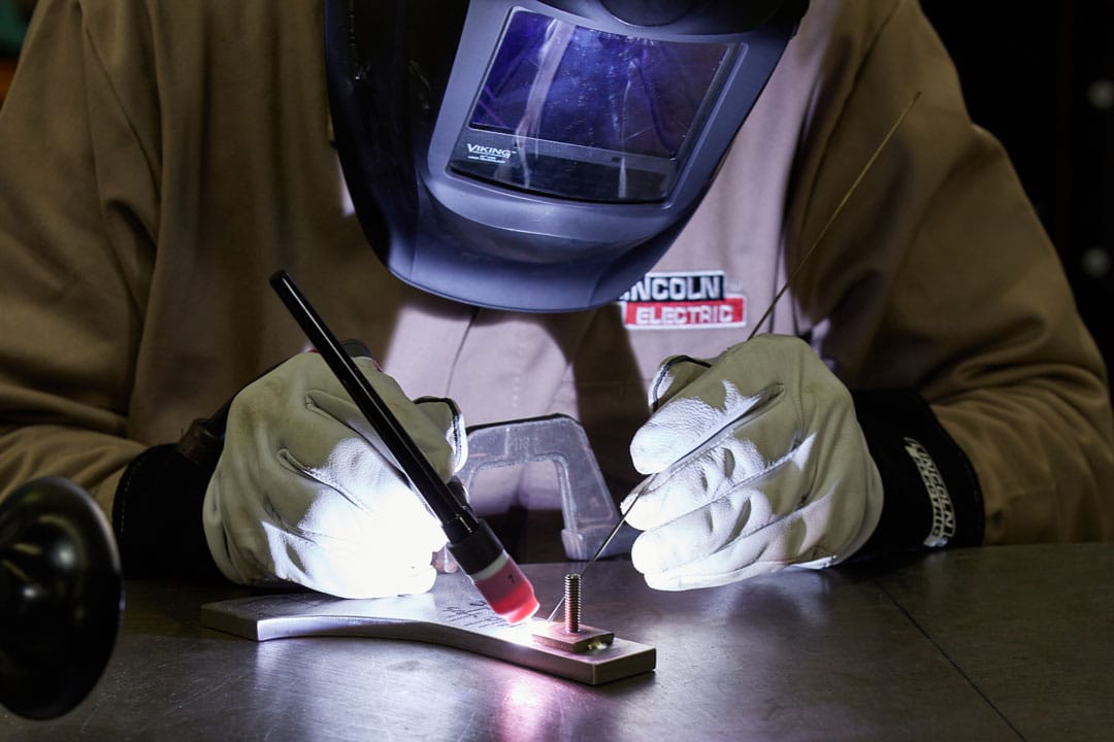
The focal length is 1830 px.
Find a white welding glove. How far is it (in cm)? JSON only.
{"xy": [749, 468], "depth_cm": 82.4}
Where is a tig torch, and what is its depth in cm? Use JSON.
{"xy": [421, 474], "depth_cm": 73.4}
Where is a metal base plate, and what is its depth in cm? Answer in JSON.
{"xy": [429, 627], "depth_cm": 75.8}
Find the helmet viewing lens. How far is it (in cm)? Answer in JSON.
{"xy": [588, 110], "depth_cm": 83.9}
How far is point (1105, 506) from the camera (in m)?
1.038
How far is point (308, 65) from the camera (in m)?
0.998
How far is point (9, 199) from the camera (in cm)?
97.6
